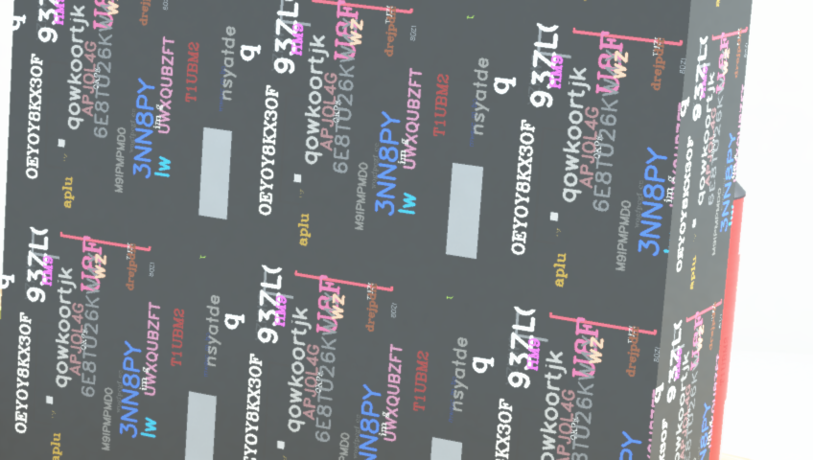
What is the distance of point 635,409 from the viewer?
74.4 centimetres

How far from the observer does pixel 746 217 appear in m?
4.024

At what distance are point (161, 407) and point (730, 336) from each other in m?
0.268

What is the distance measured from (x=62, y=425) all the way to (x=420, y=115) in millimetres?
159

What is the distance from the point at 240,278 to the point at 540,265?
0.316ft

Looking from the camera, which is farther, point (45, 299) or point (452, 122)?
point (45, 299)

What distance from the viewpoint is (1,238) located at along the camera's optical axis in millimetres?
3965

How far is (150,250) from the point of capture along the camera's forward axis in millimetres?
803

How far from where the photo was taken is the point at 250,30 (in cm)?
77.8

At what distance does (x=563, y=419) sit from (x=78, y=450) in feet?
0.533

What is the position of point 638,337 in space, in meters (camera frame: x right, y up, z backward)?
(0.064, -0.030, -0.741)

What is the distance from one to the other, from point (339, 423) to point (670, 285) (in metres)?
0.111

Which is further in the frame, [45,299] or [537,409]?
[45,299]

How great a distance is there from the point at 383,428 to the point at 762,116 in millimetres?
3271

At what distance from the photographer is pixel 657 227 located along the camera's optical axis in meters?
0.734

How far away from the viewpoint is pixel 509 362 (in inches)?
29.86

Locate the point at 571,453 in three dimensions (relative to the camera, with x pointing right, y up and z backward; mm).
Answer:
(47, -63, -754)

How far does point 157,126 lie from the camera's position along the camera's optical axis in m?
0.796

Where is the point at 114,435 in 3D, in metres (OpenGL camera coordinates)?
(-0.089, -0.063, -0.818)

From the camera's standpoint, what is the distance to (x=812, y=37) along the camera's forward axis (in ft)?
13.050
